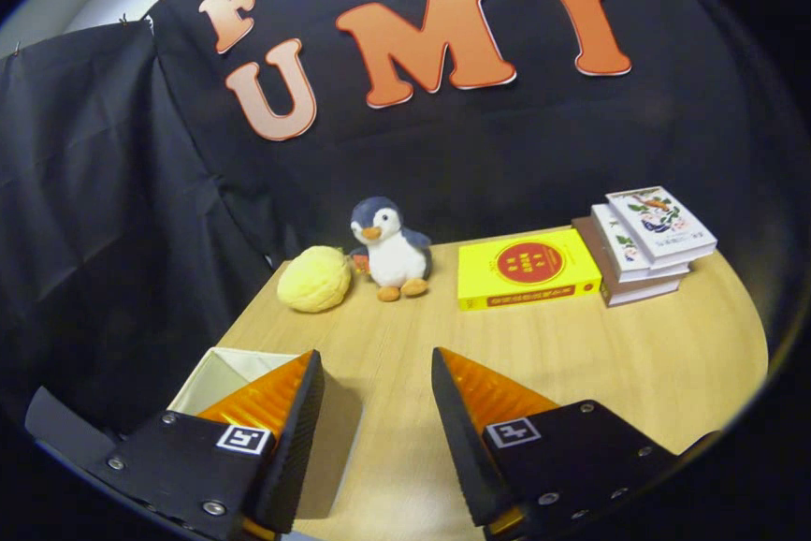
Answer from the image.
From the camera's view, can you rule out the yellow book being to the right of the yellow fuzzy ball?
no

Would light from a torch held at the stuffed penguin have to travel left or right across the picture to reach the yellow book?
right

